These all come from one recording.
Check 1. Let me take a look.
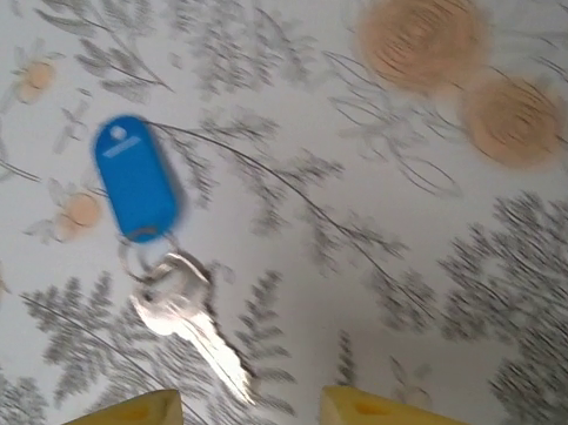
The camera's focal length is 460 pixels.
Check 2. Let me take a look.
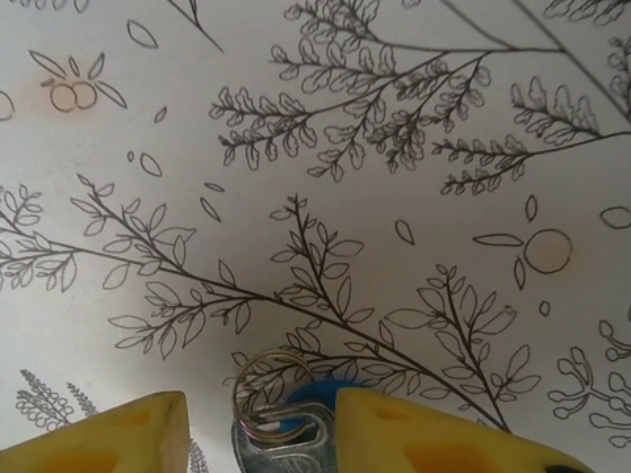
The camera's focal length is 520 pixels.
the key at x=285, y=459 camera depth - 11.0 centimetres.
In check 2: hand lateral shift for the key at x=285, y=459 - Right 0.6 centimetres.
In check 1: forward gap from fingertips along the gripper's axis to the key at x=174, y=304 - 5.9 centimetres.
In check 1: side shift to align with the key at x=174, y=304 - Left 2.4 centimetres.
